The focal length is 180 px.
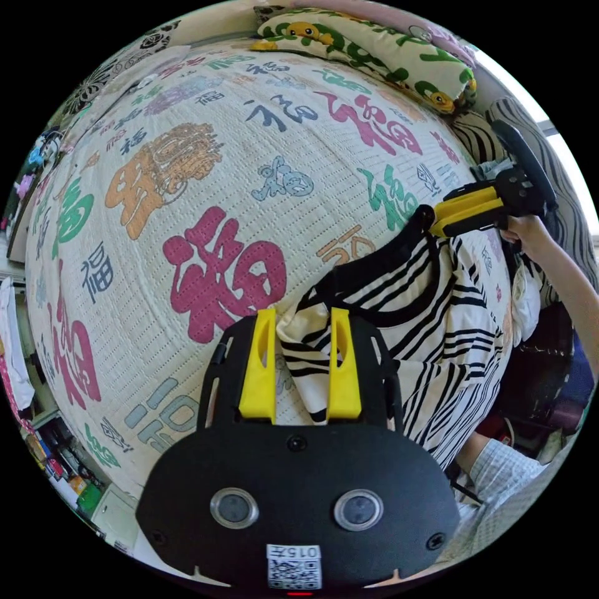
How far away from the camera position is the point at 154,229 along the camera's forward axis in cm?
14.1

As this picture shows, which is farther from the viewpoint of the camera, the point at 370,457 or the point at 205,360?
the point at 205,360

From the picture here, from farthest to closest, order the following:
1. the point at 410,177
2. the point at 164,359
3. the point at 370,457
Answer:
the point at 410,177
the point at 164,359
the point at 370,457

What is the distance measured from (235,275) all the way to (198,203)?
0.10 m

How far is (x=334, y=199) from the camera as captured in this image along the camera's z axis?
0.581ft

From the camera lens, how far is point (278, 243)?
0.551 feet

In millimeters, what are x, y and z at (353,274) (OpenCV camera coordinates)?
(54, -33, 176)

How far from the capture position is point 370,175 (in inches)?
7.29

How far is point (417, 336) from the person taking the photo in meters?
0.20

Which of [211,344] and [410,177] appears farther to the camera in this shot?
[410,177]

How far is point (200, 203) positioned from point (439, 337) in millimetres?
353

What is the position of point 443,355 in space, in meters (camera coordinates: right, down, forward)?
(0.222, 0.077, 0.212)

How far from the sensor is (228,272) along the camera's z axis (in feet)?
0.52

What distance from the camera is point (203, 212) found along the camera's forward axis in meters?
0.15

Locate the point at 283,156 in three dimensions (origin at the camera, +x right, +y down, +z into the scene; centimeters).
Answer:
(-2.1, -18.0, 16.5)

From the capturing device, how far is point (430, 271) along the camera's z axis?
199mm

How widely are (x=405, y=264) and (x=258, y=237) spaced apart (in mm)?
173

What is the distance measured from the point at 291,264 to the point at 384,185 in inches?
6.94

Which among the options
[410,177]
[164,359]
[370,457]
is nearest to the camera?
[370,457]

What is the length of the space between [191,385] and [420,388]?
11.76 inches

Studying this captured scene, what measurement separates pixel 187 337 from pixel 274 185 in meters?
0.18

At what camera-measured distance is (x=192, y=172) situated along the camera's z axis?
146mm
